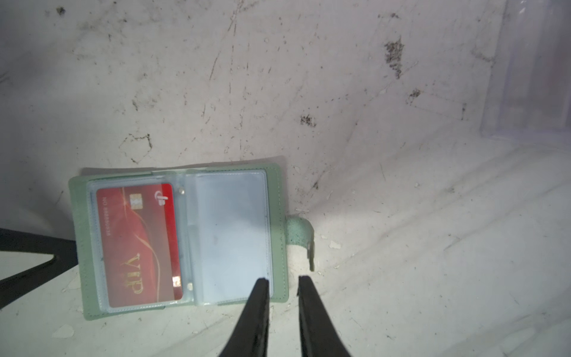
Operator: What lateral offset do the fingertips have to make up to be aligned with the red VIP card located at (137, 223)?
Robot: 0.114m to the left
Operator: would 0.03m of forward travel leave the gripper short of the red VIP card
Robot: yes
